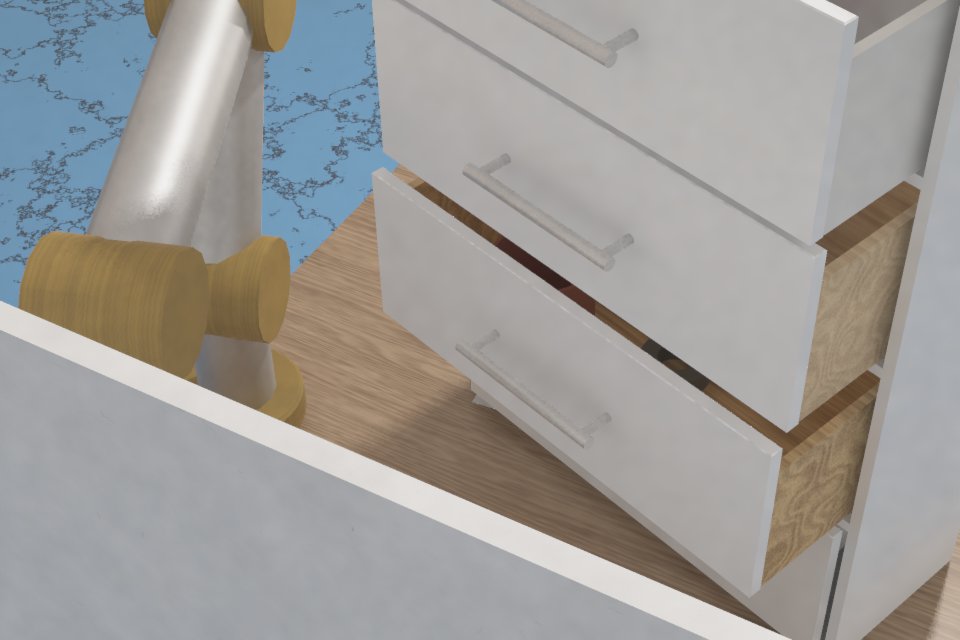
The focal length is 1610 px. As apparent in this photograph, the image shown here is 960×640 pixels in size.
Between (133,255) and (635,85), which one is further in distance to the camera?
(133,255)

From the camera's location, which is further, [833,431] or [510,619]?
[833,431]

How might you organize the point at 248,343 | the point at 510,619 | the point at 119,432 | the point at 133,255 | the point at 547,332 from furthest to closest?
the point at 248,343 > the point at 547,332 > the point at 133,255 > the point at 119,432 > the point at 510,619

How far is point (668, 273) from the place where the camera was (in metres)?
1.10

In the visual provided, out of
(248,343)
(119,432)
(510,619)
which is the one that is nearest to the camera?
(510,619)

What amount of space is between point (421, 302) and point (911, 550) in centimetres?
46.3

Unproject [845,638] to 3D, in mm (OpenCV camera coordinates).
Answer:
(308, 268, 1355)

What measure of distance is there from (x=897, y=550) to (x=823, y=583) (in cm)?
8.1

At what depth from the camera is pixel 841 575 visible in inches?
50.76

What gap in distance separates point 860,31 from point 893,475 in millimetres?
349

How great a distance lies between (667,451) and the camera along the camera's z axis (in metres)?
1.19

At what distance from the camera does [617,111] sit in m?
1.05

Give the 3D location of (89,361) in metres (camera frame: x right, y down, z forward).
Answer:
(-0.233, 0.025, 0.962)

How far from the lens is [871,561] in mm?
1299

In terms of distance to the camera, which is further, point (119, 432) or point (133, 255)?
point (133, 255)

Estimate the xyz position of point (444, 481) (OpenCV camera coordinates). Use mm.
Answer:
(-34, 153, 1528)

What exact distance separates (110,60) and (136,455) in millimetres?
2688

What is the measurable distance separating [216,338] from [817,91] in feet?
2.41

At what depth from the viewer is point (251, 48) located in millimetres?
1388

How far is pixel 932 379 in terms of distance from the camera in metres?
1.18

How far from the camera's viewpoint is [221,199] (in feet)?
4.65

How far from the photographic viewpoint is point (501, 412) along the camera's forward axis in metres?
1.57

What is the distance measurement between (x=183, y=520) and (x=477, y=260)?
0.36m
